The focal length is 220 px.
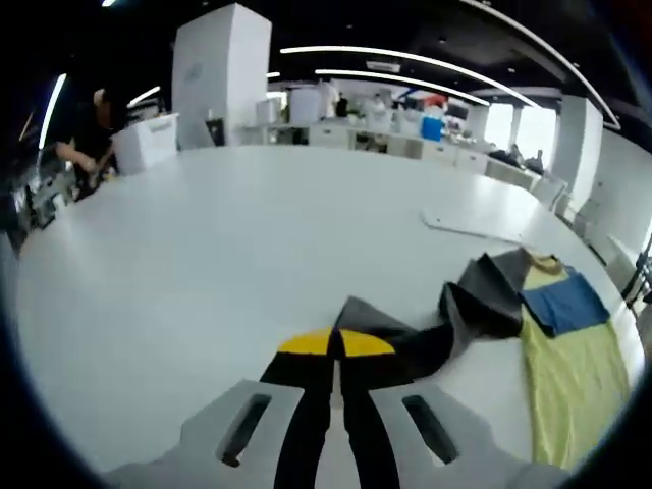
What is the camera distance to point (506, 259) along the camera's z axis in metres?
0.274

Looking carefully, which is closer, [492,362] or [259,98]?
[492,362]

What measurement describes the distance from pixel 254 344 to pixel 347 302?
3.81 inches

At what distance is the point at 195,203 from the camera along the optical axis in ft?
1.246

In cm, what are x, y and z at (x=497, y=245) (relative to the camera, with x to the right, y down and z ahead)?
(30.4, 1.1, 31.8)

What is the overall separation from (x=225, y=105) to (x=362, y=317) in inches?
101.11

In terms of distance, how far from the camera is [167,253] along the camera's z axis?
0.243m

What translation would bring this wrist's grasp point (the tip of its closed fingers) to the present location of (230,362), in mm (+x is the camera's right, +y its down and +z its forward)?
(-82, 50, 17)

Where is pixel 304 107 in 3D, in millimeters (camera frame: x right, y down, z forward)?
(-304, -1338, 1894)

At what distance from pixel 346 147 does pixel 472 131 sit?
563.0 cm

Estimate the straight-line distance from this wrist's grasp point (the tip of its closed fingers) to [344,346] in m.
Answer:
0.036

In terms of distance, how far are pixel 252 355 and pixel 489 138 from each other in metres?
7.086

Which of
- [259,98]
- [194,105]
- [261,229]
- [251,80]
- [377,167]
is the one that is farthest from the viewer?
[259,98]

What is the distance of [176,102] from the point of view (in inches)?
68.99

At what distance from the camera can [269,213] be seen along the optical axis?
1.159 ft

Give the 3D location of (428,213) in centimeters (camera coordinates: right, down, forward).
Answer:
(18.4, -5.0, 39.2)

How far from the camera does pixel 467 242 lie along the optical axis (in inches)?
12.42

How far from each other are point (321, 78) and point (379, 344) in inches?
292.38

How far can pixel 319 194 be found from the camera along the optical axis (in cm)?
43.1

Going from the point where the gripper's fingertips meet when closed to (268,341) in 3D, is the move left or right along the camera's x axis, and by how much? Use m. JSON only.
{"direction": "left", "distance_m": 0.053}

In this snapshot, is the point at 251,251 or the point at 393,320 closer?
the point at 393,320

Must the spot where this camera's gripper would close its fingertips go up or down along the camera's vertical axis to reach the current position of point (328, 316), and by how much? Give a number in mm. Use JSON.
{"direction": "down", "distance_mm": 21}

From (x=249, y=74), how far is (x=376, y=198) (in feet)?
9.025

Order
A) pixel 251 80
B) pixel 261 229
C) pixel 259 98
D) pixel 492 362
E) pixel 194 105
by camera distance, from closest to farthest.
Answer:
pixel 492 362
pixel 261 229
pixel 194 105
pixel 251 80
pixel 259 98

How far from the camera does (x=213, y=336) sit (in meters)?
0.158

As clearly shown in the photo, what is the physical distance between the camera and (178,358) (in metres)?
0.130

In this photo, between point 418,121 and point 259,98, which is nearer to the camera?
point 418,121
